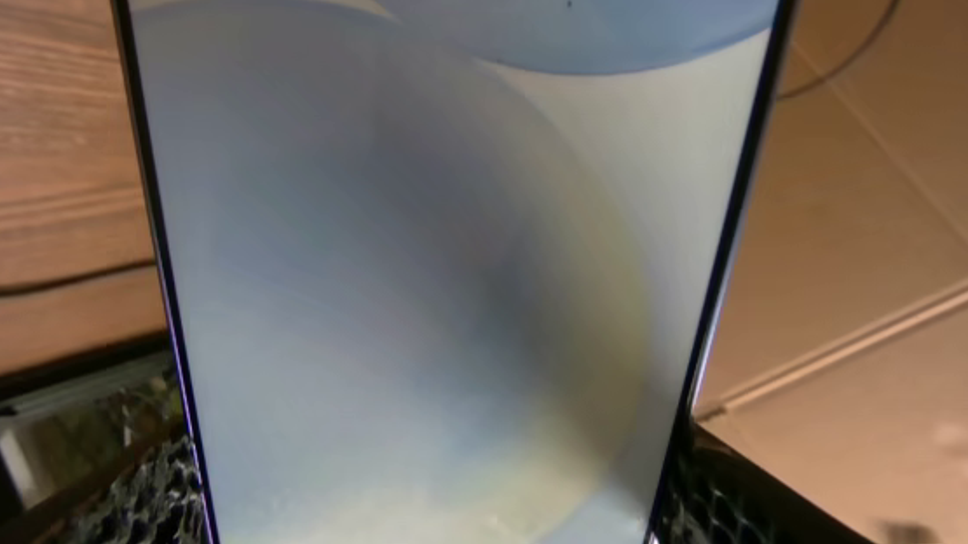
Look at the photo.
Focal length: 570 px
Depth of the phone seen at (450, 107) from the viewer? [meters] 0.066 m.
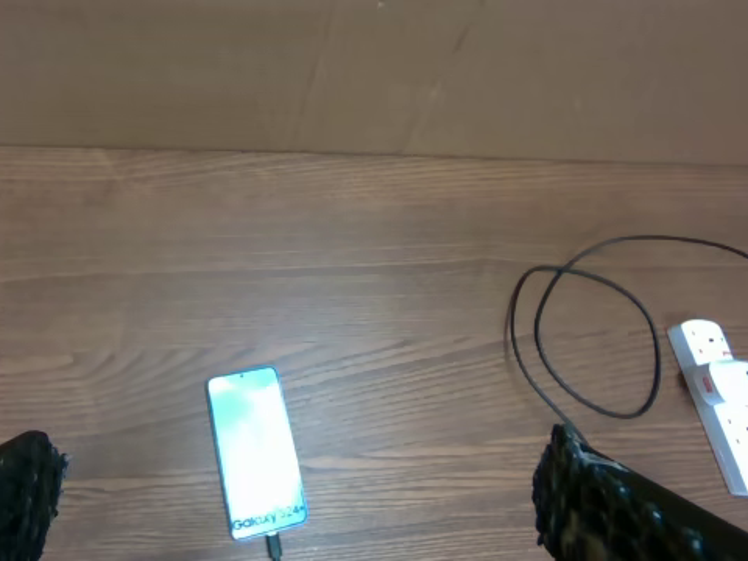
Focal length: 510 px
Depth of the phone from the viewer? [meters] 0.513 m.
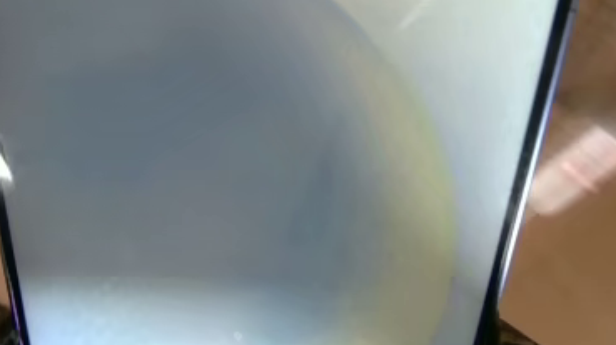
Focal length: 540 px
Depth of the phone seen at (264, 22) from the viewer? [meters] 0.068 m.
